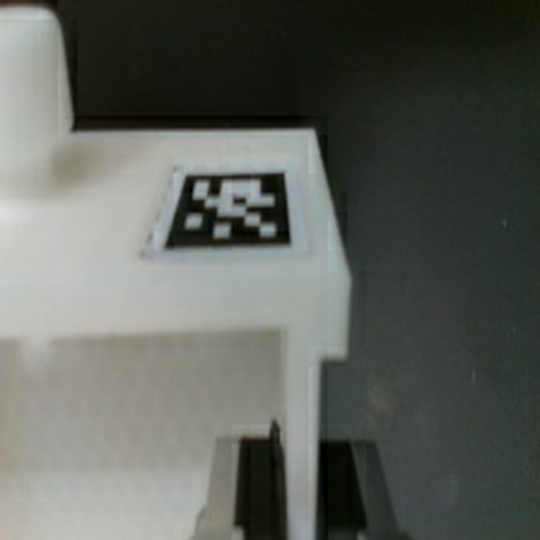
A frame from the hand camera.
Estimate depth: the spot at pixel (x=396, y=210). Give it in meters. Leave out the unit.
0.104

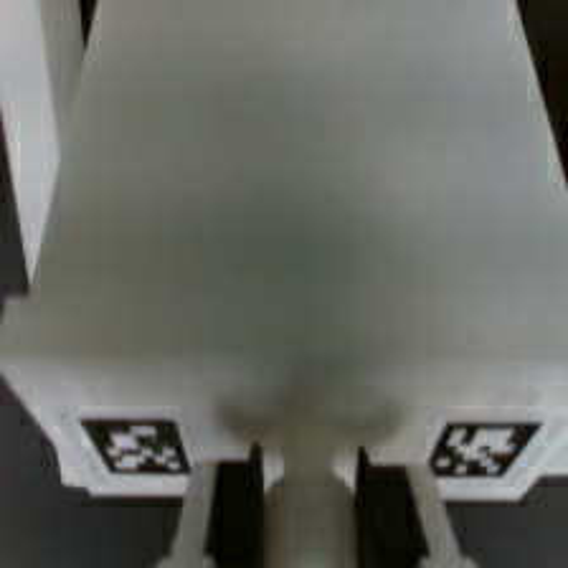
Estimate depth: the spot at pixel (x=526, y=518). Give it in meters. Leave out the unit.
0.228

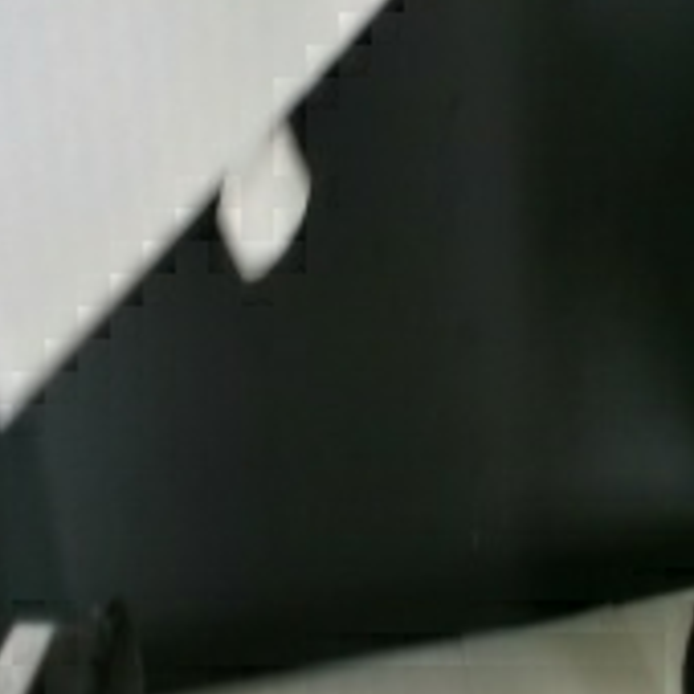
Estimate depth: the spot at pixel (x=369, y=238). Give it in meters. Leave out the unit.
0.177

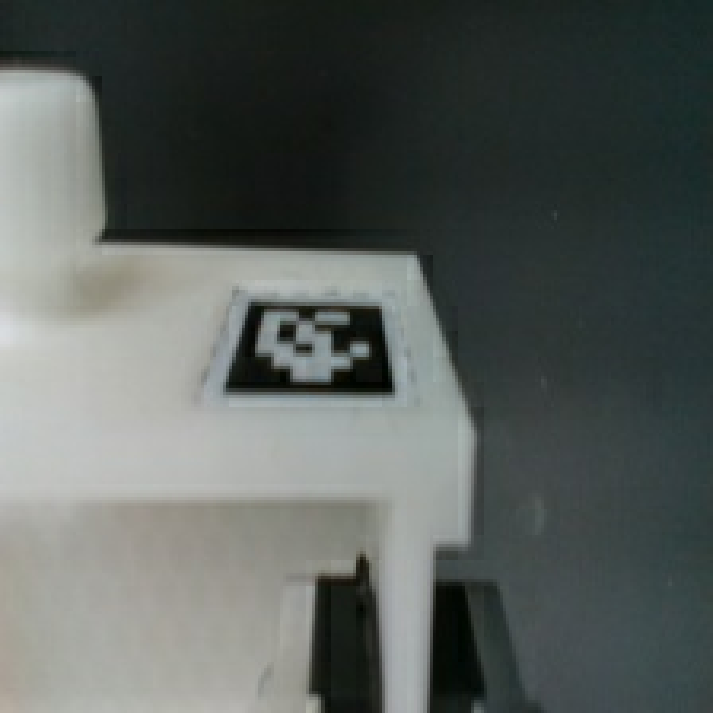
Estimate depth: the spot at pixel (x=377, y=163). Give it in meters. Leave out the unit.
0.139

